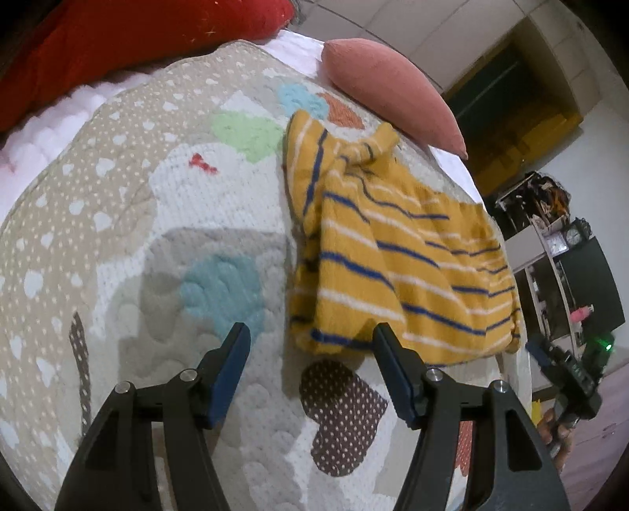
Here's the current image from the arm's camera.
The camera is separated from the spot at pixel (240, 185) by 7.2 in.
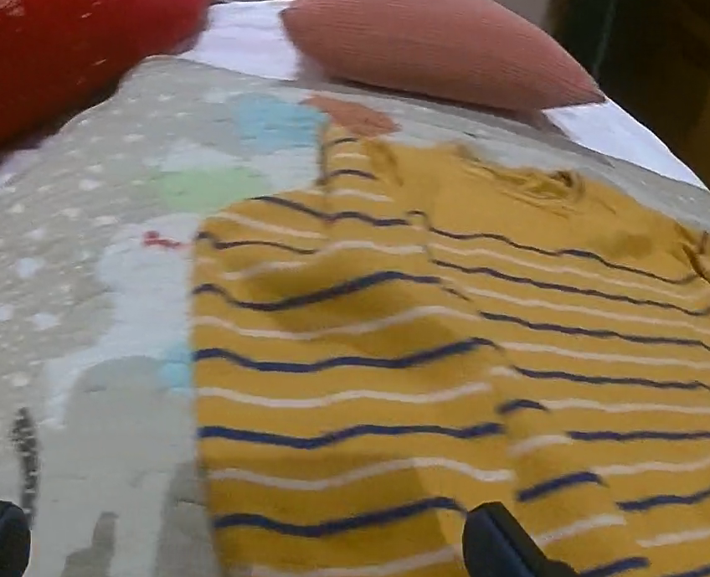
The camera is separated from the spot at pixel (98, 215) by 11.1 in.
